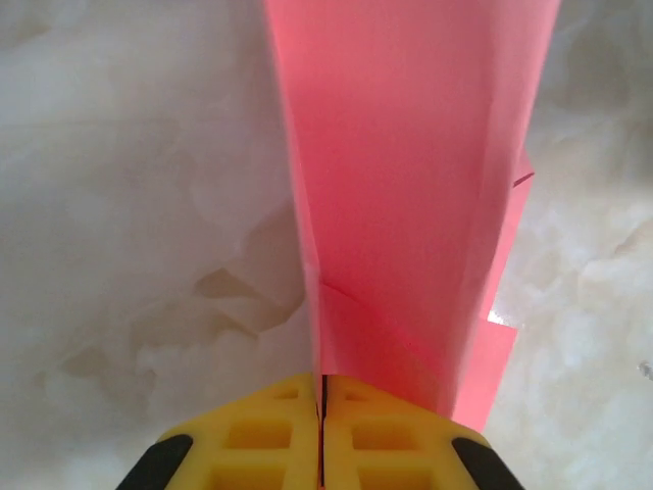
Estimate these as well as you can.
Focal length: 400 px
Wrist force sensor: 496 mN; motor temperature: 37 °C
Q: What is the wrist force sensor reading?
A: The wrist force sensor reads 496 mN.
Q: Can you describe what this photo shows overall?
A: A piece of folded pink paper, which looks like a paper plane, lies over a pale, marbled surface. The yellow fingers of a gripper, with black parts at the sides, come in from the bottom of the view and meet at the edge of the paper.
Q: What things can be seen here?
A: There is a folded pink paper object, a yellow and black gripper, and a pale marbled surface.
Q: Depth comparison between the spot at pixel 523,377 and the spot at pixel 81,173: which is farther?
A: The spot at pixel 523,377.
